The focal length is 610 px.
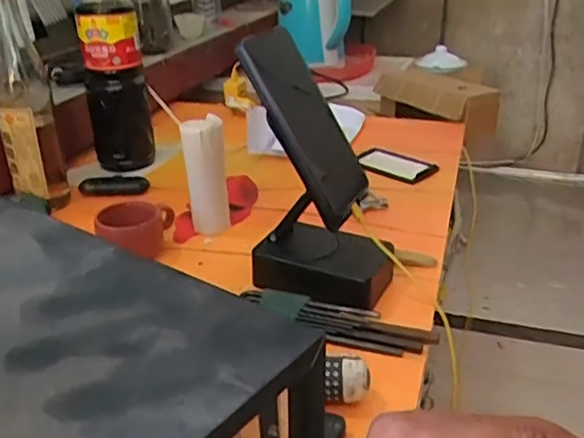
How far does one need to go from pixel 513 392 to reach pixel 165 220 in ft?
2.858

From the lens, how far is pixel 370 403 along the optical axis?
0.440m

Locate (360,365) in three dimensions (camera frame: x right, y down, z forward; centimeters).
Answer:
(4.9, 10.3, 43.1)

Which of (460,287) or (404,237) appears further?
(460,287)

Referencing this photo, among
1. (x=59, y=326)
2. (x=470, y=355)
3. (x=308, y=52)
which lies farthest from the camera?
(x=308, y=52)

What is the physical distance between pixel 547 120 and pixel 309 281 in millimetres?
1398

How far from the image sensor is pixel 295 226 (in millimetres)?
609

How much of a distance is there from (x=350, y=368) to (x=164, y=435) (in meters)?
0.275

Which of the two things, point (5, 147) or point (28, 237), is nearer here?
point (28, 237)

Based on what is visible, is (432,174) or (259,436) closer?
(259,436)

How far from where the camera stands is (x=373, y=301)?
1.755ft

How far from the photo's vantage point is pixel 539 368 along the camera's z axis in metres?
1.255

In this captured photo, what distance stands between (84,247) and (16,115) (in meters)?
0.470

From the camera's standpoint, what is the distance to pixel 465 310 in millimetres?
1458

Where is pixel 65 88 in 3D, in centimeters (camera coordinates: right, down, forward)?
(-32.4, -18.7, 87.4)

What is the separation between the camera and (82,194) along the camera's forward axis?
2.506ft

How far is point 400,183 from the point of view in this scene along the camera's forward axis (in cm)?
77.8

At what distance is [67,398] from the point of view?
181mm

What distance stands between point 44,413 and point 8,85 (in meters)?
0.579

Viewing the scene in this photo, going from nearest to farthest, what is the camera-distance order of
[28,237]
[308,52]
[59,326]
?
[59,326] → [28,237] → [308,52]

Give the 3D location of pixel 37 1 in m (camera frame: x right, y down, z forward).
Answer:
(-0.425, -0.363, 1.017)

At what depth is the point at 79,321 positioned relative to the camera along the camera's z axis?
216 mm

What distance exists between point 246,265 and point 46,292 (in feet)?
1.256
